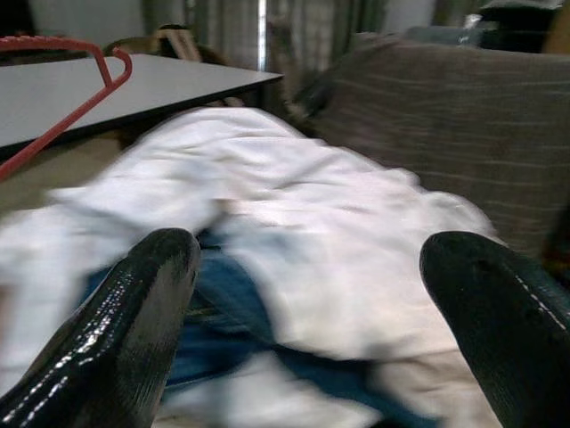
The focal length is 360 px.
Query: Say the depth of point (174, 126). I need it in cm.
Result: 39.1 centimeters
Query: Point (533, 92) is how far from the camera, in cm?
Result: 43.2 centimeters
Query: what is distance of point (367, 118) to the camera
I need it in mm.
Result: 570 millimeters
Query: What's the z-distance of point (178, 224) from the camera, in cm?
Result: 25.4 centimeters
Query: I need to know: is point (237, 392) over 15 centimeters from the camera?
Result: yes
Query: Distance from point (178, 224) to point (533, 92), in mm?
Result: 438 millimeters
